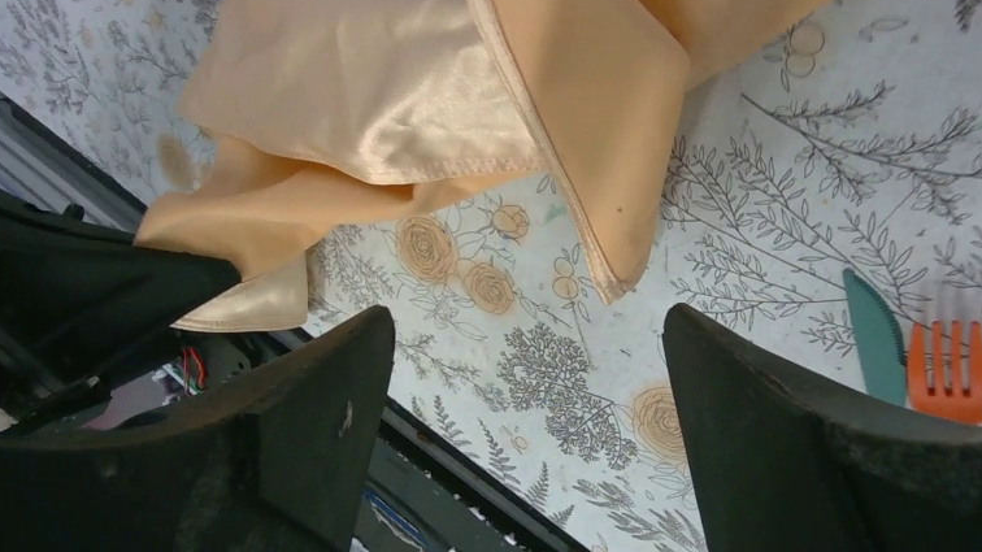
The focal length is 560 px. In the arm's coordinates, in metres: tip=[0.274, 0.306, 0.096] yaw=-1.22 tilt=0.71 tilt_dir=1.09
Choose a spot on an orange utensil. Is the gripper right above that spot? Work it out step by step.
Orange utensil: at (956, 399)
Going straight down, the gripper lands at: (604, 254)
Offset right in the image: about 0.112 m
Offset up in the image: about -0.045 m
Image right, in the arm's axes = (cos(yaw), sin(yaw)) = (cos(-1.22), sin(-1.22)) = (0.344, -0.939)
Image up, in the arm's axes = (-sin(yaw), cos(yaw)) = (0.939, 0.344)
Move = offset right * image right + offset up * image up = 0.112 * (0.344, -0.939) + (-0.045) * (0.939, 0.344) = (-0.004, -0.121) m
Goal = tip + move = (0.274, 0.306) + (-0.004, -0.121) = (0.270, 0.185) m
Length of the move = sqrt((-0.004)^2 + (-0.121)^2) = 0.121 m
Lined up (within 0.02 m)? 0.121 >= 0.02, so no
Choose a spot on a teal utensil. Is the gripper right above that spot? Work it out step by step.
Teal utensil: at (880, 338)
Going straight down, the gripper lands at: (604, 254)
Offset right in the image: about 0.087 m
Offset up in the image: about -0.030 m
Image right, in the arm's axes = (cos(yaw), sin(yaw)) = (cos(-1.22), sin(-1.22)) = (0.344, -0.939)
Image up, in the arm's axes = (-sin(yaw), cos(yaw)) = (0.939, 0.344)
Move = offset right * image right + offset up * image up = 0.087 * (0.344, -0.939) + (-0.030) * (0.939, 0.344) = (0.002, -0.092) m
Goal = tip + move = (0.274, 0.306) + (0.002, -0.092) = (0.276, 0.214) m
Length of the move = sqrt(0.002^2 + (-0.092)^2) = 0.092 m
Lined up (within 0.02 m)? 0.092 >= 0.02, so no
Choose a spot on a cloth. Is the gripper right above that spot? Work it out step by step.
Cloth: at (443, 61)
Going straight down, the gripper lands at: (604, 254)
Offset right in the image: about -0.052 m
Offset up in the image: about 0.061 m
Image right, in the arm's axes = (cos(yaw), sin(yaw)) = (cos(-1.22), sin(-1.22)) = (0.344, -0.939)
Image up, in the arm's axes = (-sin(yaw), cos(yaw)) = (0.939, 0.344)
Move = offset right * image right + offset up * image up = -0.052 * (0.344, -0.939) + 0.061 * (0.939, 0.344) = (0.039, 0.070) m
Goal = tip + move = (0.274, 0.306) + (0.039, 0.070) = (0.313, 0.376) m
Length of the move = sqrt(0.039^2 + 0.070^2) = 0.080 m
Lined up (within 0.02 m)? 0.080 >= 0.02, so no
